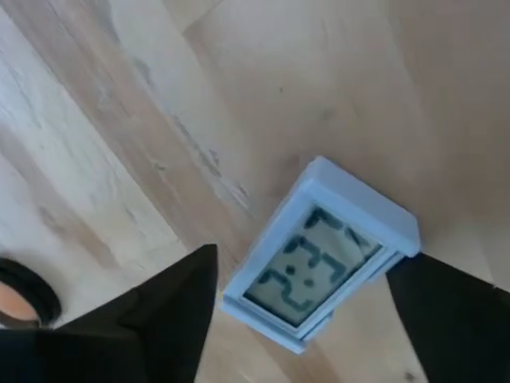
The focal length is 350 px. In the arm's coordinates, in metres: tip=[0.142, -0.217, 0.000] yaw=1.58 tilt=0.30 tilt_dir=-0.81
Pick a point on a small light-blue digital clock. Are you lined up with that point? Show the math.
Small light-blue digital clock: at (321, 253)
Going straight down, the gripper lands at: (300, 255)
Offset right in the picture ≈ 0.007 m
Offset up in the picture ≈ 0.011 m
Picture right, in the arm's axes = (cos(yaw), sin(yaw)) = (cos(1.58), sin(1.58)) = (-0.009, 1.000)
Picture up, in the arm's axes = (-sin(yaw), cos(yaw)) = (-1.000, -0.009)
Move = offset right * picture right + offset up * picture up = 0.007 * (-0.009, 1.000) + 0.011 * (-1.000, -0.009) = (-0.011, 0.007) m
Target = tip + move = (0.142, -0.217) + (-0.011, 0.007) = (0.131, -0.210) m
Length of the move = sqrt((-0.011)^2 + 0.007^2) = 0.013 m
Lined up (within 0.02 m)? 0.013 < 0.02, so yes
